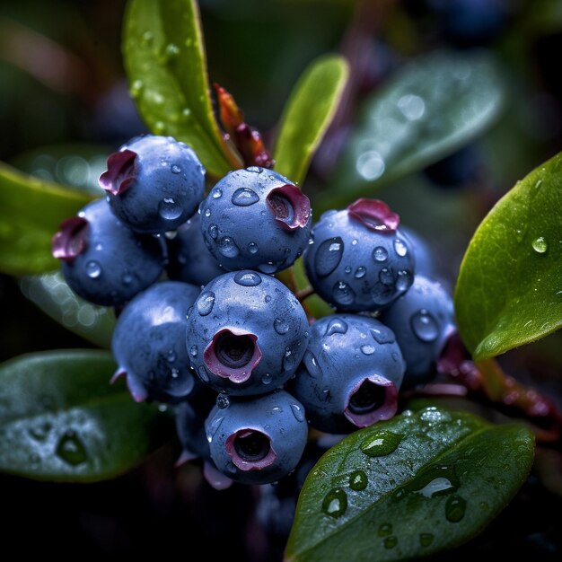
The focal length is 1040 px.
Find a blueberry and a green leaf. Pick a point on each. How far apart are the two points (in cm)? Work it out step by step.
Blueberry: at (246, 333), depth ≈ 11.0 cm
Green leaf: at (408, 487), depth ≈ 11.3 cm
Difference across the image ≈ 2.4 cm
Depth difference = 11.3 - 11.0 = 0.3 cm
Straight-line distance = √(difference across the image² + depth difference²) = √(2.4² + 0.3²) = 2.4 cm
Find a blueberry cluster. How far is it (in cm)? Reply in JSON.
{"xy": [247, 312], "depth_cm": 11.1}
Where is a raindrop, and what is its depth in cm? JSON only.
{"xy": [381, 443], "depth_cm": 11.6}
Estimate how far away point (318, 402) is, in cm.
11.8
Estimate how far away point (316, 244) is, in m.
0.124
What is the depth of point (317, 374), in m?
0.117
